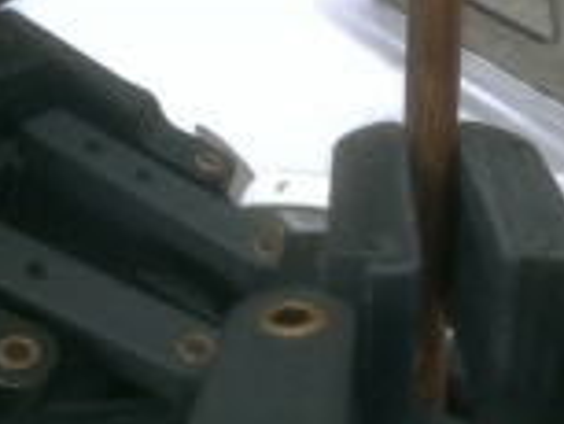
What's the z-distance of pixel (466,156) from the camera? ~3.6 in
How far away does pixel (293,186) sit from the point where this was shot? ~11.5 in
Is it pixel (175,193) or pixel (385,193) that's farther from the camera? pixel (175,193)
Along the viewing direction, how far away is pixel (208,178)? ~5.7 in
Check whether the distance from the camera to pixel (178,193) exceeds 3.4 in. yes
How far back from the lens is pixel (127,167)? ~5.3 in
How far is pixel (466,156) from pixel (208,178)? ~2.5 in
